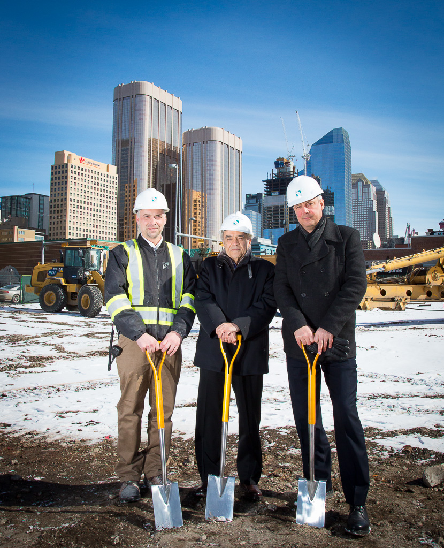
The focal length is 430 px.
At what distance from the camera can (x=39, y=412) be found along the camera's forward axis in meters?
5.09

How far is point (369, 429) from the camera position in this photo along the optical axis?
14.7 feet

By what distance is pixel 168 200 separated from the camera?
7756 cm

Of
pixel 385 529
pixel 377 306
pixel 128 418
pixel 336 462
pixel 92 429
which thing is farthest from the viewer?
pixel 377 306

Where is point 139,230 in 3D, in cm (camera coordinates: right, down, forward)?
(-70, -37, 363)

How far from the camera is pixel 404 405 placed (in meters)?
5.30

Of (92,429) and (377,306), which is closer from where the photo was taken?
(92,429)

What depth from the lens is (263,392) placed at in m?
6.09

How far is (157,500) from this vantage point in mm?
2742

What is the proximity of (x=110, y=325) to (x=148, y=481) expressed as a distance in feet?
38.5

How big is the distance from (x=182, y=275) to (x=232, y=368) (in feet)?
2.88

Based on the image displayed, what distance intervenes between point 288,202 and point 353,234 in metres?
0.54

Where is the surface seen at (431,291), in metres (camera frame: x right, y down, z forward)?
(8.36, 0.69, 16.98)

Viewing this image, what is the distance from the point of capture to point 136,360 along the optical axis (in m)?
3.24

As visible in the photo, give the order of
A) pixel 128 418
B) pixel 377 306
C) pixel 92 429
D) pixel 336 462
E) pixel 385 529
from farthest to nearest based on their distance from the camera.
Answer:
pixel 377 306 > pixel 92 429 > pixel 336 462 > pixel 128 418 > pixel 385 529

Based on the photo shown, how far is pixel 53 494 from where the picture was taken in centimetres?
321

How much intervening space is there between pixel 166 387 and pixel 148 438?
436 millimetres

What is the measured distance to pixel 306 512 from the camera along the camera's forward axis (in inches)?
108

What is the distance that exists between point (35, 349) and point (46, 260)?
2351 inches

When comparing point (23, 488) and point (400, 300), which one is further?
point (400, 300)

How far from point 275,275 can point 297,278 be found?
8.0 inches

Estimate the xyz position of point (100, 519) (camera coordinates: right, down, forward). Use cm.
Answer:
(-80, 162, 281)

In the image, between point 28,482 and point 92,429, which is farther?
point 92,429
